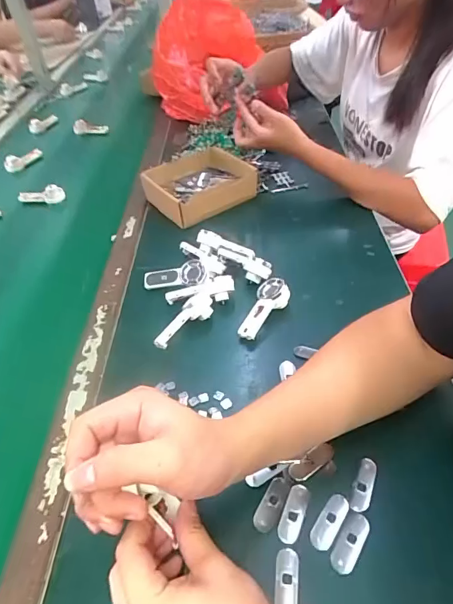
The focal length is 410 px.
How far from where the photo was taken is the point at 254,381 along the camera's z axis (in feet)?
1.54

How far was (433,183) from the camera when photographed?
0.68m

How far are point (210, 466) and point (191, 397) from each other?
0.17 meters

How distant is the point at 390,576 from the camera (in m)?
0.33

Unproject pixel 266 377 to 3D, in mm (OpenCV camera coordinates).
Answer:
(46, 87, 472)

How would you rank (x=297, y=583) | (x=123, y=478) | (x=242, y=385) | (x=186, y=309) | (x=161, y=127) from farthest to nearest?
(x=161, y=127) → (x=186, y=309) → (x=242, y=385) → (x=297, y=583) → (x=123, y=478)

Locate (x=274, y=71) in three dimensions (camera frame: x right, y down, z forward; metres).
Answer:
(0.106, -0.514, 0.913)

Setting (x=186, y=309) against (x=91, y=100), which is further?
(x=91, y=100)

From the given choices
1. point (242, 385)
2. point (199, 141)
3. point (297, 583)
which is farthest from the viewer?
point (199, 141)

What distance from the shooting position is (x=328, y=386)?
0.35 metres

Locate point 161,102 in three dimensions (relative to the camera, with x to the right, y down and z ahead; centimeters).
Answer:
(-16.8, -51.2, 105.3)

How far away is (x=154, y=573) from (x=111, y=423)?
10.3 centimetres

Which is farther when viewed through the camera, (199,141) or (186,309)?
(199,141)

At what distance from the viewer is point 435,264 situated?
3.201 ft

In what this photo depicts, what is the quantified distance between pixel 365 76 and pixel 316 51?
0.20 meters

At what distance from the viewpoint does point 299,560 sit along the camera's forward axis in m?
0.34

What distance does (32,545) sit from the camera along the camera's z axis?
365 millimetres

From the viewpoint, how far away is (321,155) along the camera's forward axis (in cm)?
68.9

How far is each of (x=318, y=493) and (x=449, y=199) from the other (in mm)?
527

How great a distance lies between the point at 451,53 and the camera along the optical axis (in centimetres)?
63.7

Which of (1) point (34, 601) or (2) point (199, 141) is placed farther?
(2) point (199, 141)

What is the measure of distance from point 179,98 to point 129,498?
36.04 inches

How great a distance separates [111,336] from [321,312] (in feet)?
0.91
